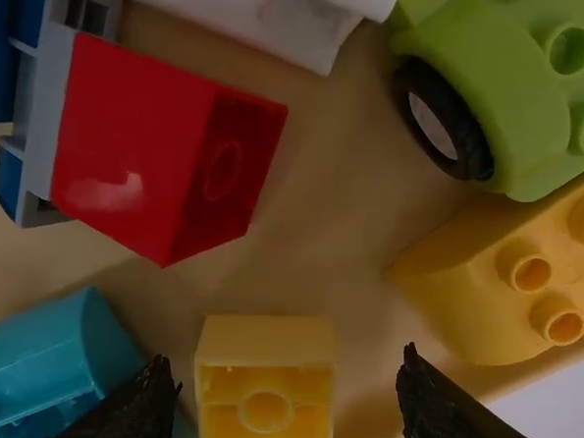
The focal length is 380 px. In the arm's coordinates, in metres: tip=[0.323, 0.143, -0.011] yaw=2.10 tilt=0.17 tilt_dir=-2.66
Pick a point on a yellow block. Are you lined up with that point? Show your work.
Yellow block: pixel (265, 392)
Spot straight below the gripper: (280, 378)
Offset right in the image ~ -0.004 m
Offset up in the image ~ 0.000 m
Image right, in the arm's axes = (cos(yaw), sin(yaw)) = (cos(2.10), sin(2.10)) = (-0.505, 0.863)
Image up, in the arm's axes = (-sin(yaw), cos(yaw)) = (-0.863, -0.505)
Move = offset right * image right + offset up * image up = -0.004 * (-0.505, 0.863) + 0.000 * (-0.863, -0.505) = (0.002, -0.003) m
New position = tip + move = (0.323, 0.143) + (0.002, -0.003) = (0.325, 0.140) m
Distance to move = sqrt(0.002**2 + (-0.003)**2) = 0.004 m
Lined up (within 0.02 m)? 0.004 < 0.02, so yes
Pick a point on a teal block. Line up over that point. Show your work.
Teal block: pixel (55, 364)
Spot straight below the gripper: (280, 378)
Offset right in the image ~ -0.052 m
Offset up in the image ~ 0.007 m
Image right, in the arm's axes = (cos(yaw), sin(yaw)) = (cos(2.10), sin(2.10)) = (-0.505, 0.863)
Image up, in the arm's axes = (-sin(yaw), cos(yaw)) = (-0.863, -0.505)
Move = offset right * image right + offset up * image up = -0.052 * (-0.505, 0.863) + 0.007 * (-0.863, -0.505) = (0.020, -0.048) m
New position = tip + move = (0.323, 0.143) + (0.020, -0.048) = (0.343, 0.095) m
Distance to move = sqrt(0.020**2 + (-0.048)**2) = 0.052 m
Lined up before the move (within 0.02 m)? 0.052 >= 0.02, so no
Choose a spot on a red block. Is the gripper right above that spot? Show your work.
Red block: pixel (141, 157)
Spot straight below the gripper: (280, 378)
Offset right in the image ~ -0.024 m
Offset up in the image ~ 0.054 m
Image right, in the arm's axes = (cos(yaw), sin(yaw)) = (cos(2.10), sin(2.10)) = (-0.505, 0.863)
Image up, in the arm's axes = (-sin(yaw), cos(yaw)) = (-0.863, -0.505)
Move = offset right * image right + offset up * image up = -0.024 * (-0.505, 0.863) + 0.054 * (-0.863, -0.505) = (-0.034, -0.048) m
New position = tip + move = (0.323, 0.143) + (-0.034, -0.048) = (0.289, 0.095) m
Distance to move = sqrt((-0.034)**2 + (-0.048)**2) = 0.059 m
Lined up (within 0.02 m)? 0.059 >= 0.02, so no
